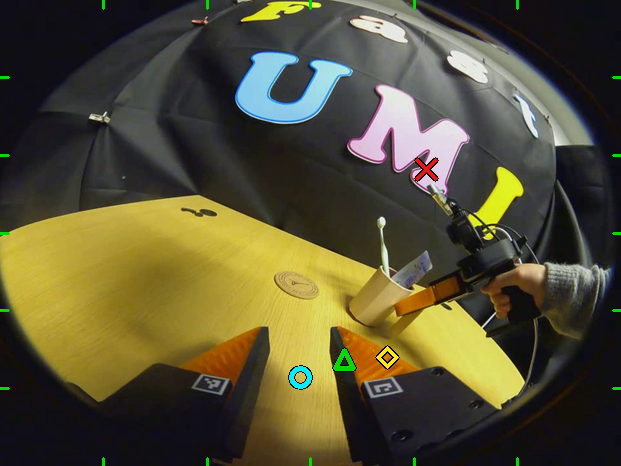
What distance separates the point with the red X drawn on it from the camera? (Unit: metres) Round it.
0.53 m
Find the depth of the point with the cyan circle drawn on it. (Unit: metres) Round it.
0.19 m
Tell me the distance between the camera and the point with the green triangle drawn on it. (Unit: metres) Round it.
0.10 m
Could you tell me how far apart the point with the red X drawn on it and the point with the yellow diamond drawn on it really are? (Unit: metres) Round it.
0.61 m
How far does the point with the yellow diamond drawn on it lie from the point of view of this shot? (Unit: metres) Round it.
0.09 m
